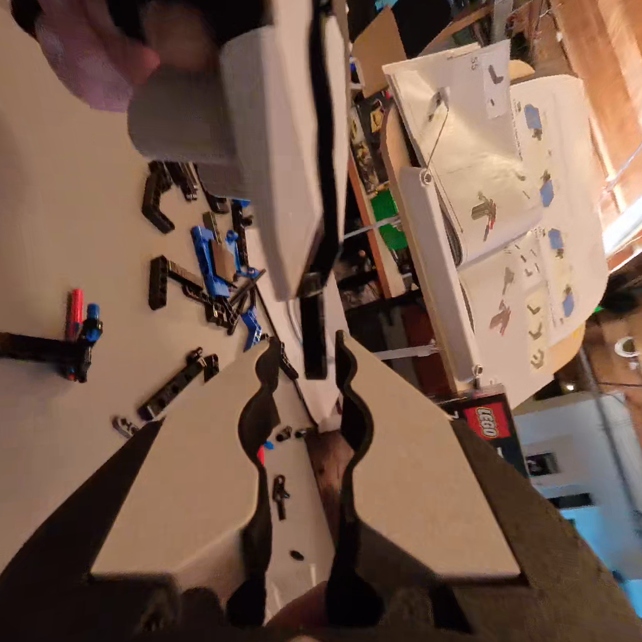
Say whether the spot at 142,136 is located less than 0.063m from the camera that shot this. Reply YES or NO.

NO

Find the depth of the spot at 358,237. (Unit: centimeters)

223.1cm

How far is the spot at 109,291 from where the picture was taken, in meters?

0.228m

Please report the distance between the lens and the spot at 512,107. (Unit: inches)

18.1in

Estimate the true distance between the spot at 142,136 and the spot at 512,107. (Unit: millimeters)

438mm

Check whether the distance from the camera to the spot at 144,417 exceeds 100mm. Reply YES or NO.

YES

